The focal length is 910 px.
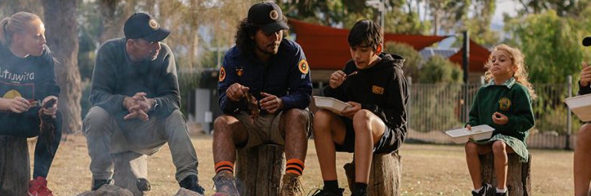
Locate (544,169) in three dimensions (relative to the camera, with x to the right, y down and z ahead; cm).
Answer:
(305, 88, 1105)

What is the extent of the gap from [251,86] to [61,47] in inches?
450

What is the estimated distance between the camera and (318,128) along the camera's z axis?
5.08 metres

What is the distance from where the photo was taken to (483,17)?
132 ft

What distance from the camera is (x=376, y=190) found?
5440 mm

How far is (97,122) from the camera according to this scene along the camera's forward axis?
17.5ft

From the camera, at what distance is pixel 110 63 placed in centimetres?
554

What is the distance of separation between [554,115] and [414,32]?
14.4m

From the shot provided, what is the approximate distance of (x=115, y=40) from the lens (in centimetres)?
569

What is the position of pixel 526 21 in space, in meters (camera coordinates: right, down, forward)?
(6.49, -2.14, 25.31)

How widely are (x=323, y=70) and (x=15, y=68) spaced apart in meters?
17.3

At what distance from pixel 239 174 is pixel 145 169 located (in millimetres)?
841

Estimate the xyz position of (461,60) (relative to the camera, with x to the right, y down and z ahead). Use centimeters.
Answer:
(432, -97, 2350)

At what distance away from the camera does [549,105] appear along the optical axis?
19.0 metres

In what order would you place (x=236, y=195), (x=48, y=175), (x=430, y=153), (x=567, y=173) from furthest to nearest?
(x=430, y=153)
(x=567, y=173)
(x=48, y=175)
(x=236, y=195)

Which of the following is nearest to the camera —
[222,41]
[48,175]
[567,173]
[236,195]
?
[236,195]

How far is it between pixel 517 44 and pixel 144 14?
21069 millimetres

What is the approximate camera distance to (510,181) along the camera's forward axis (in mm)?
5417

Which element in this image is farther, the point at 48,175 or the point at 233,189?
the point at 48,175

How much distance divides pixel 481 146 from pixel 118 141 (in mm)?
2221

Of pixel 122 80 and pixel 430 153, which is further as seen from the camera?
pixel 430 153

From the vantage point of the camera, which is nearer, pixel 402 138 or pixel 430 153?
pixel 402 138

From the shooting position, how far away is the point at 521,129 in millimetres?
5377
